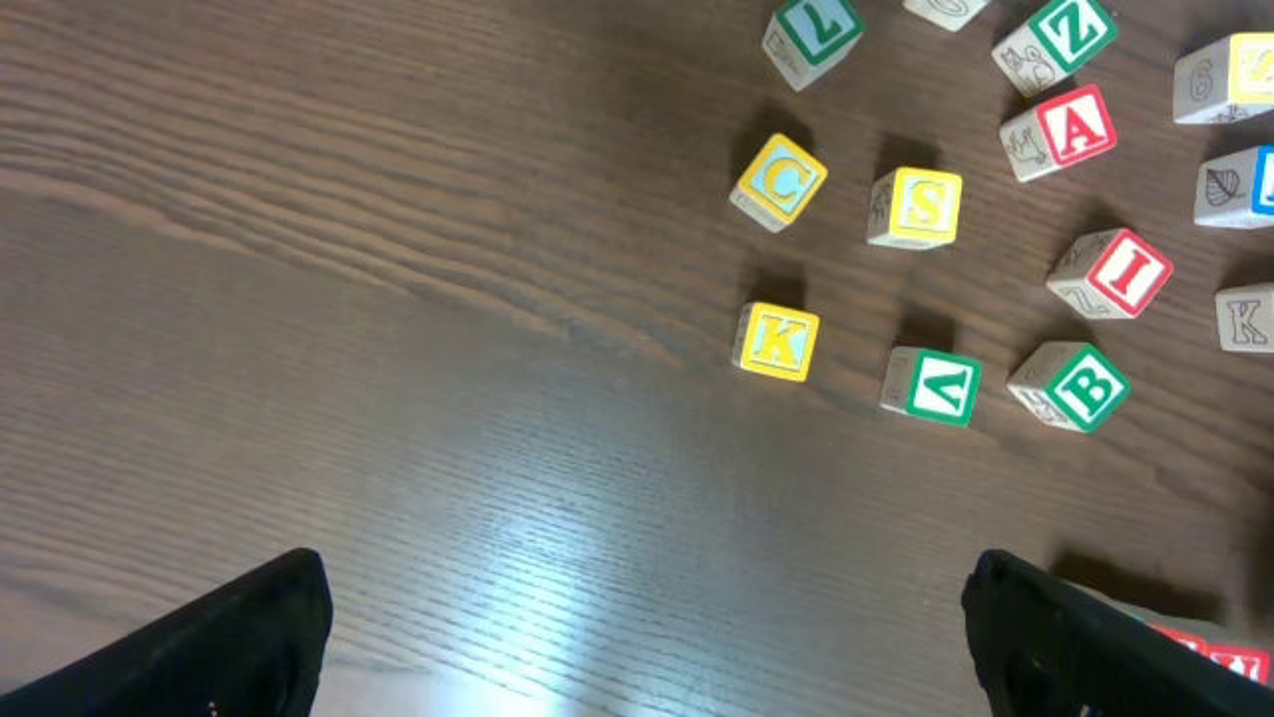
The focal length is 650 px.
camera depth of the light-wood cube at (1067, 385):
0.286 metres
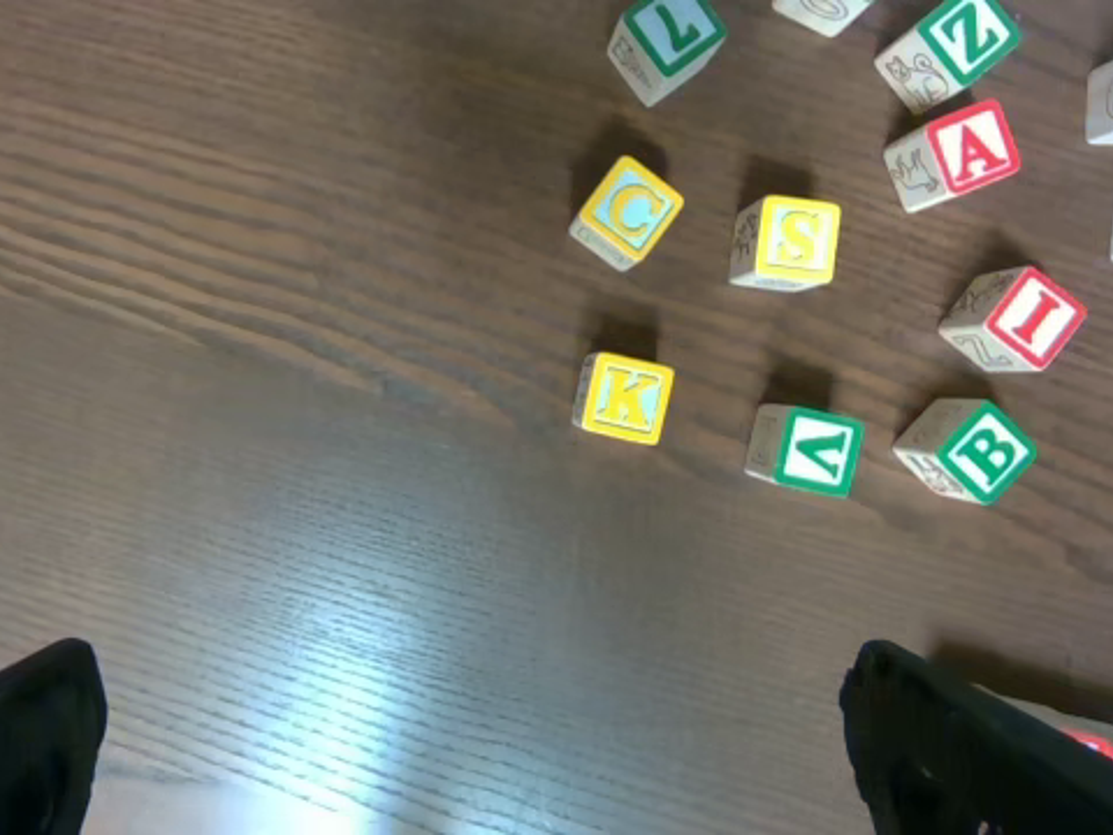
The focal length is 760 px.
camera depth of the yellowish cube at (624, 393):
0.285 metres
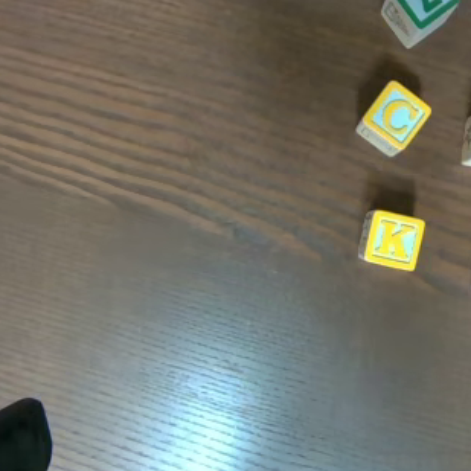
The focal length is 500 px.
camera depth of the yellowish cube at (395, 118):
0.283 metres
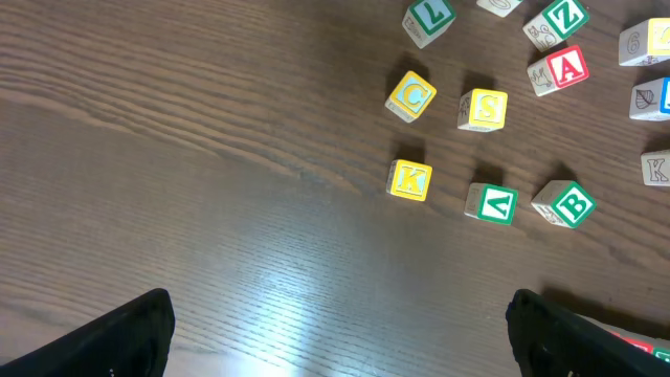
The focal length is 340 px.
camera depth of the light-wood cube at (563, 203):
0.287 metres
